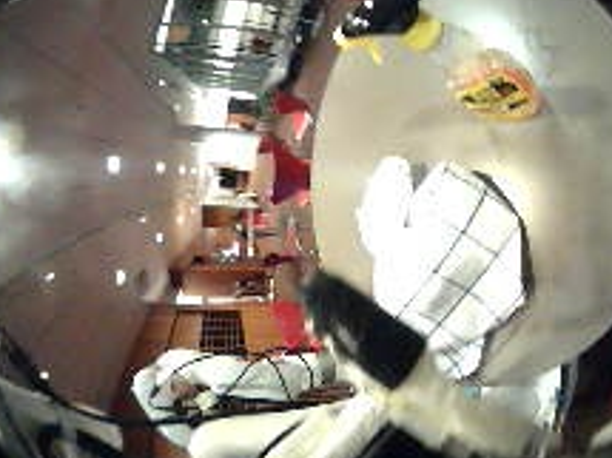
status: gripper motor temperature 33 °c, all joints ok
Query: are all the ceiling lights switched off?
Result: no, several of the ceiling lights are on.
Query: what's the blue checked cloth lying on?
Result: the checked cloth is actually white with dark lines, and it's lying on the pale table.
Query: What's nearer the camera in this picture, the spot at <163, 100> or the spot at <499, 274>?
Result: spot at <499, 274>
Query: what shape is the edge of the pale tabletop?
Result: the tabletop's edge looks curved and rounded.
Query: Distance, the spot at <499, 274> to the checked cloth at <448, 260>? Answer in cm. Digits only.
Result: 6.7
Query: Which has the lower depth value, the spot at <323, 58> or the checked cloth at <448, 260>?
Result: checked cloth at <448, 260>
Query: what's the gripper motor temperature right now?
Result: the gripper motor is at 33 °c.
